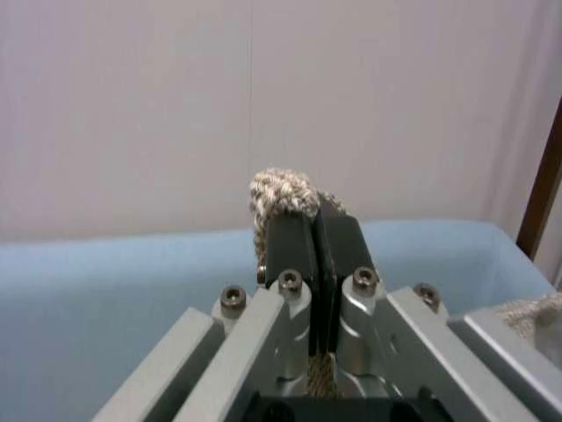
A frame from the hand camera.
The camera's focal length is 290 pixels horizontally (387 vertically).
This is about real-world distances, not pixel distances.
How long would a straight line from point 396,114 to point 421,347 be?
around 27.6 inches
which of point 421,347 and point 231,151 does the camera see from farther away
point 231,151
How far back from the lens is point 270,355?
around 3.0 inches
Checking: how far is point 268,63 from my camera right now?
around 23.4 inches
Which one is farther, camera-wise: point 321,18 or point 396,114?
point 396,114
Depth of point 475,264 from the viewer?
around 27.3 inches
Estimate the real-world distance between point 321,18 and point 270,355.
around 24.1 inches
